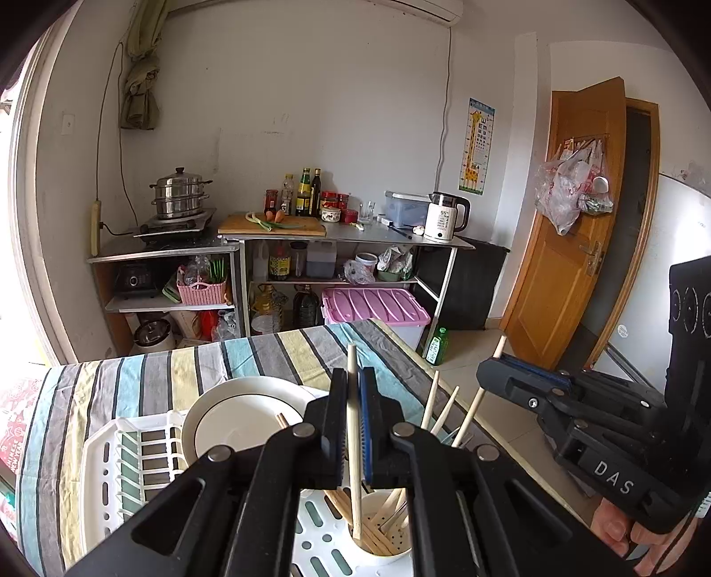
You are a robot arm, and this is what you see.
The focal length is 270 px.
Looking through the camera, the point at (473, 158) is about 152.0 centimeters away.
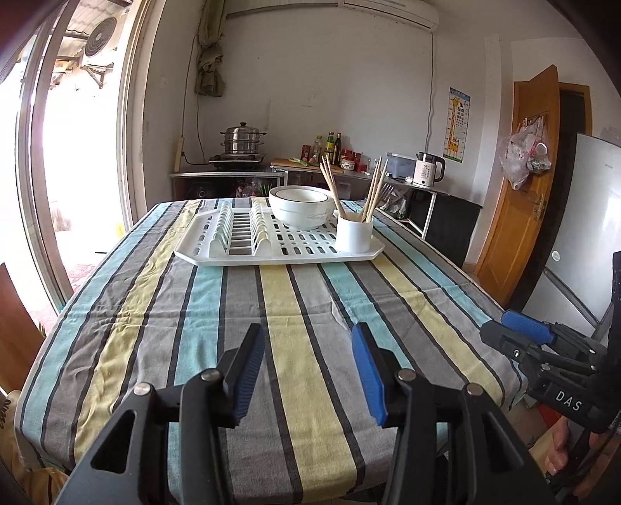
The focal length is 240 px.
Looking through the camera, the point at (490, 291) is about 153.3 centimeters away.
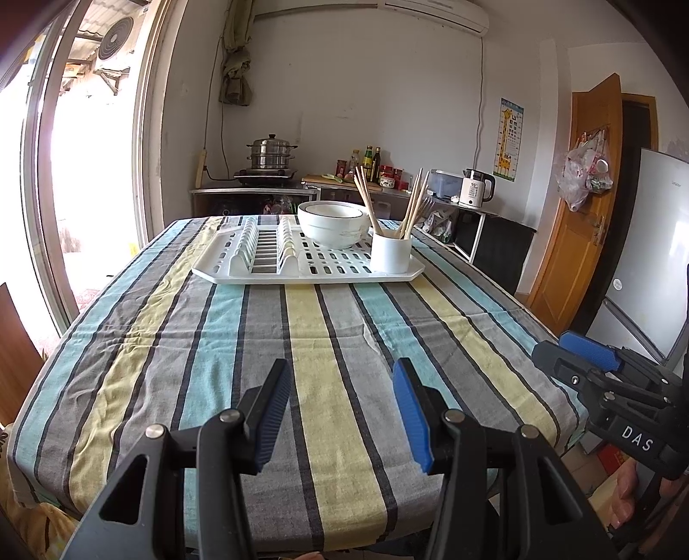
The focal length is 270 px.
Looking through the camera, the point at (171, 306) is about 30.3 centimeters away.
